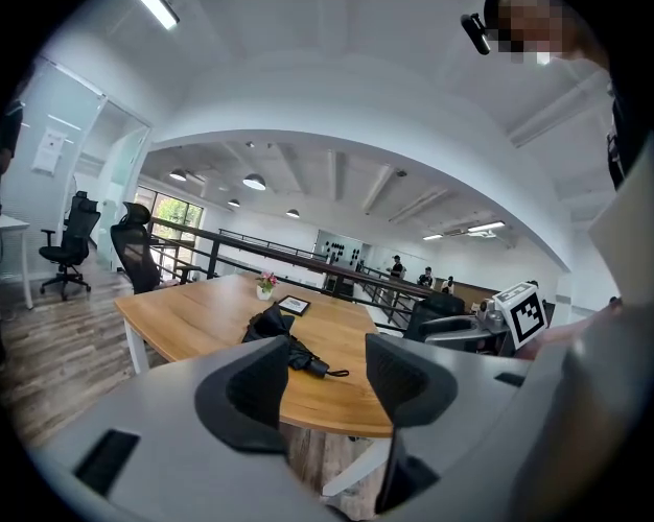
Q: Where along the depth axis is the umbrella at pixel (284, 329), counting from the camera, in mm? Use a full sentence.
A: From the viewpoint of this photo, the umbrella at pixel (284, 329) is 430 mm away.
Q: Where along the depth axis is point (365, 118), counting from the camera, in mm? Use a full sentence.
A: From the viewpoint of this photo, point (365, 118) is 1221 mm away.
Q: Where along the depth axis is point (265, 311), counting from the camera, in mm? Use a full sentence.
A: From the viewpoint of this photo, point (265, 311) is 390 mm away.
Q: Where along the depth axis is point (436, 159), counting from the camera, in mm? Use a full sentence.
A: From the viewpoint of this photo, point (436, 159) is 1208 mm away.
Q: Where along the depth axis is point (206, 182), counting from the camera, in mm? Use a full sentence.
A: From the viewpoint of this photo, point (206, 182) is 4258 mm away.
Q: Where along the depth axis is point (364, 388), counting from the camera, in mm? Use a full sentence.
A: From the viewpoint of this photo, point (364, 388) is 356 mm away.
